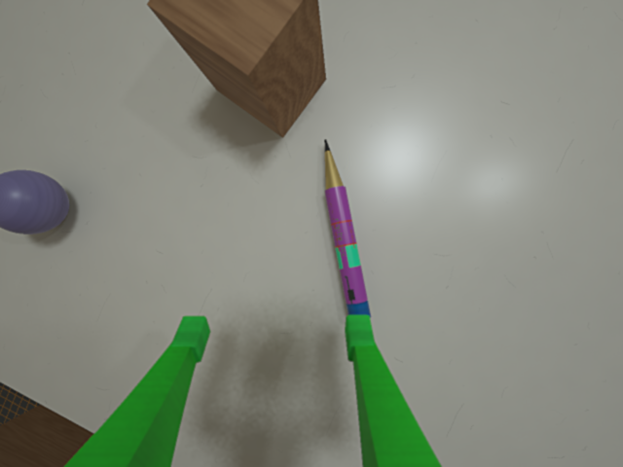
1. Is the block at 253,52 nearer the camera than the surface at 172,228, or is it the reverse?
the block at 253,52
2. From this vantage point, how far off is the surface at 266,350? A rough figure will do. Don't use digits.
eight inches
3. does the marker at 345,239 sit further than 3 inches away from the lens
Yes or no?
yes
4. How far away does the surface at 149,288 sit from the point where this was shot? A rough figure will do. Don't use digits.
eight inches
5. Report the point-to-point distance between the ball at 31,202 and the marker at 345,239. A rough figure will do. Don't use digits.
eight inches
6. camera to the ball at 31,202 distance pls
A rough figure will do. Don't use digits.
seven inches
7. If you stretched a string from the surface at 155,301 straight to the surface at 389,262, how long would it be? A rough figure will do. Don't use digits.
six inches
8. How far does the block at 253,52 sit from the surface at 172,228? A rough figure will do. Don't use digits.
five inches
